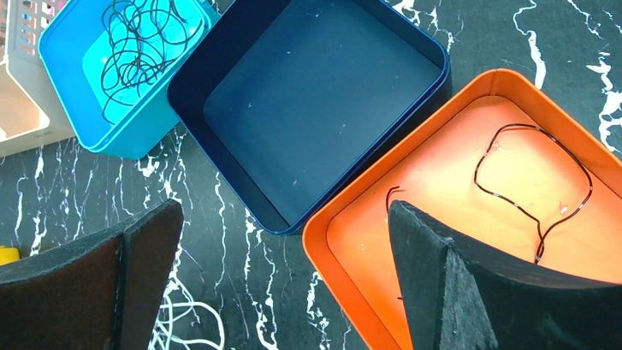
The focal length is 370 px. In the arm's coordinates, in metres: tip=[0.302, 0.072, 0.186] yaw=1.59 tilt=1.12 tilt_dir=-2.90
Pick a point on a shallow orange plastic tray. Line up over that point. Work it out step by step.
Shallow orange plastic tray: at (604, 246)
Going straight down, the gripper lands at: (376, 222)
Offset right in the image ~ 0.150 m
Offset up in the image ~ -0.019 m
Image right, in the arm's axes = (cos(yaw), sin(yaw)) = (cos(1.59), sin(1.59)) = (-0.019, 1.000)
Image up, in the arm's axes = (-sin(yaw), cos(yaw)) = (-1.000, -0.019)
Move = offset right * image right + offset up * image up = 0.150 * (-0.019, 1.000) + (-0.019) * (-1.000, -0.019) = (0.016, 0.150) m
New position = tip + move = (0.302, 0.072) + (0.016, 0.150) = (0.318, 0.222) m
Distance to move = sqrt(0.016**2 + 0.150**2) = 0.151 m
Lined up before moving (within 0.02 m)? 0.151 >= 0.02, so no
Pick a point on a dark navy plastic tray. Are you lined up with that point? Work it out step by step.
Dark navy plastic tray: at (312, 78)
Going straight down, the gripper lands at: (376, 222)
Offset right in the image ~ -0.052 m
Offset up in the image ~ 0.133 m
Image right, in the arm's axes = (cos(yaw), sin(yaw)) = (cos(1.59), sin(1.59)) = (-0.019, 1.000)
Image up, in the arm's axes = (-sin(yaw), cos(yaw)) = (-1.000, -0.019)
Move = offset right * image right + offset up * image up = -0.052 * (-0.019, 1.000) + 0.133 * (-1.000, -0.019) = (-0.132, -0.055) m
New position = tip + move = (0.302, 0.072) + (-0.132, -0.055) = (0.170, 0.017) m
Distance to move = sqrt((-0.132)**2 + (-0.055)**2) = 0.143 m
Lined up (within 0.02 m)? 0.143 >= 0.02, so no
